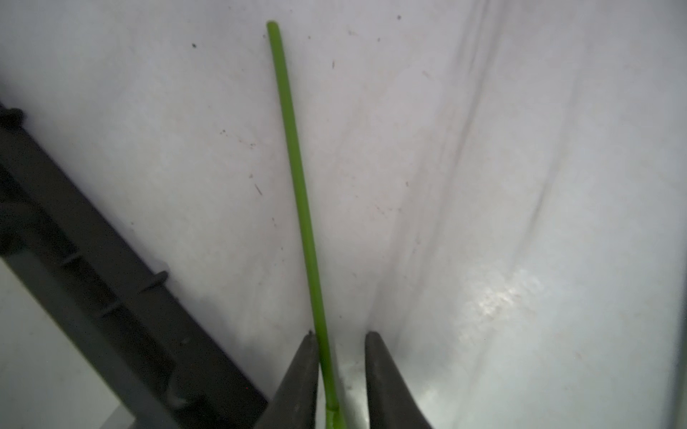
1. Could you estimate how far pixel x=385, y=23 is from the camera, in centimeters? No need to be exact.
9 centimeters
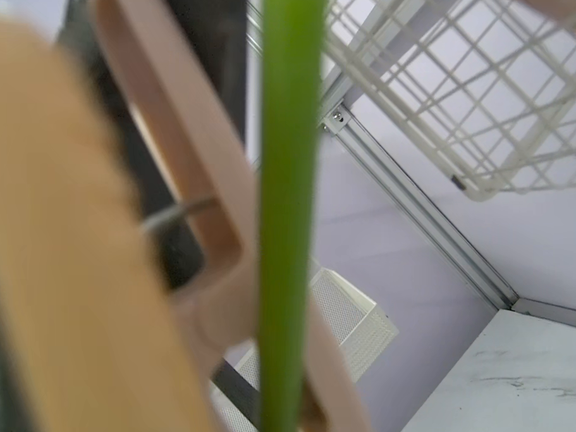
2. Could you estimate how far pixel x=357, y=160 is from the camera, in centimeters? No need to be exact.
66 centimeters
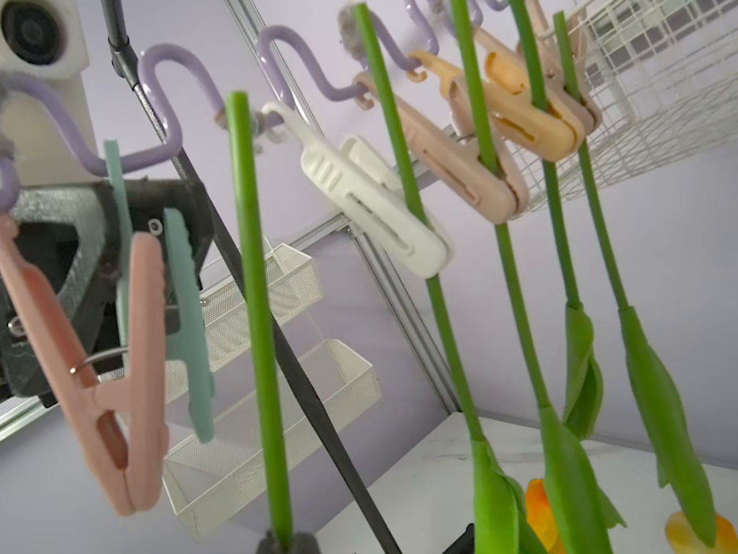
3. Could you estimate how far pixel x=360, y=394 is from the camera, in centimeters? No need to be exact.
65 centimeters
